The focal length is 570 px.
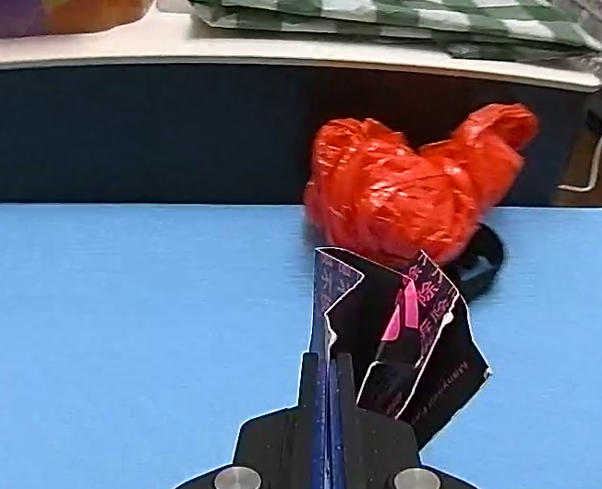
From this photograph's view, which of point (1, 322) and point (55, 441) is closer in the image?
point (55, 441)

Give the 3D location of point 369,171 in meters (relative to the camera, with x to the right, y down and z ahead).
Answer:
(0.032, -0.034, 0.262)

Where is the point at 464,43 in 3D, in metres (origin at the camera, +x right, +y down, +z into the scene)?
(0.099, -0.122, 0.321)

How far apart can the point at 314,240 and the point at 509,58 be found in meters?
0.165

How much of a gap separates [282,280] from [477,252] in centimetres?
11.1

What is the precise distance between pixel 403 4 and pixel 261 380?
0.242 m

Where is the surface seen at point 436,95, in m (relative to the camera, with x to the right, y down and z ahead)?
(0.079, -0.087, 0.318)

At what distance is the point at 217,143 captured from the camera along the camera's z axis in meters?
0.330

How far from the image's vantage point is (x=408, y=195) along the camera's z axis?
260 mm

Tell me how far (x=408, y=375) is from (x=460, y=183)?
0.565ft

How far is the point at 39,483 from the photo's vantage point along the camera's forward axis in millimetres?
208

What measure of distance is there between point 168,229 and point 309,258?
87 millimetres

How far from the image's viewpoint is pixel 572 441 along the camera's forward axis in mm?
239

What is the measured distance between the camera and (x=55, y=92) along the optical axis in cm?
30.0

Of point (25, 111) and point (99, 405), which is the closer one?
point (99, 405)

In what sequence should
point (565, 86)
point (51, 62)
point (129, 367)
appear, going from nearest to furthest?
point (129, 367), point (51, 62), point (565, 86)

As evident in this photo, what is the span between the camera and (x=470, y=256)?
12.03 inches

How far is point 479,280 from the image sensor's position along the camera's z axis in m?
0.300

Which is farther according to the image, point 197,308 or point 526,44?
point 526,44

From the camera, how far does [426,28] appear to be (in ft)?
1.033

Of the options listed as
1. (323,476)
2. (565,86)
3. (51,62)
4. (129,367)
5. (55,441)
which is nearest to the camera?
(323,476)

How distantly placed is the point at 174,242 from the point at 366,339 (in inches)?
8.53

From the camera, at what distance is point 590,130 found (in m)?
1.148
